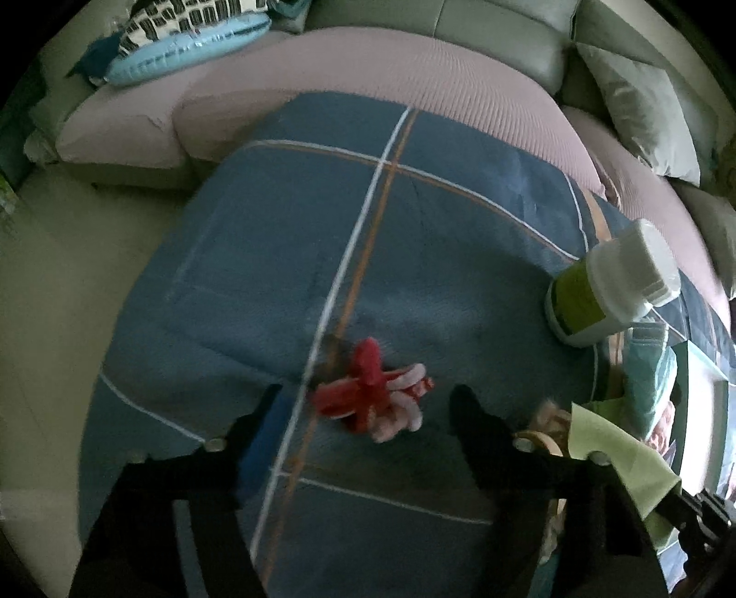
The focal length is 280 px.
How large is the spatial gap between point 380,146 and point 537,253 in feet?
0.485

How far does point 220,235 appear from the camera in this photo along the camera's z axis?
0.496 feet

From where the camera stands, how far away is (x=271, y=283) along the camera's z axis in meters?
0.143

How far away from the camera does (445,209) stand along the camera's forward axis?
0.177m

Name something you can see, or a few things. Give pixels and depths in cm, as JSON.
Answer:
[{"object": "blue plaid blanket", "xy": [276, 276], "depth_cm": 14.5}, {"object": "pink sofa cushion", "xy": [368, 74], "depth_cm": 29.0}, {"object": "white-capped green bottle", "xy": [607, 285], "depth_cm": 11.3}]

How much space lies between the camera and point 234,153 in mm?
188

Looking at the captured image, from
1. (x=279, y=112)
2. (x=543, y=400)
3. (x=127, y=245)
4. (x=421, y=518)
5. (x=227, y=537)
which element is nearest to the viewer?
(x=227, y=537)

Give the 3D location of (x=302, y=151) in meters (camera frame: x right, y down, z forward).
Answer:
(-0.048, -0.126, 0.185)

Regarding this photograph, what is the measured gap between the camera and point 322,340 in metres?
0.137

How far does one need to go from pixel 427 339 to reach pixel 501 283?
2.61 inches

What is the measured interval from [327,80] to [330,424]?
40.4cm

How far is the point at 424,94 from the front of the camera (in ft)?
0.910

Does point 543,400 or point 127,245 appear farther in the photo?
point 127,245

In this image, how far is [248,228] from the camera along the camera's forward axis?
15.4 centimetres

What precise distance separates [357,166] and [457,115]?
199mm

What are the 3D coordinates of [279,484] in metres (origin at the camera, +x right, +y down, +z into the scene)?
(-0.041, 0.080, 0.113)

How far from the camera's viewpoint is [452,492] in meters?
0.121

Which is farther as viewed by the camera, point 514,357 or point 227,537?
point 514,357
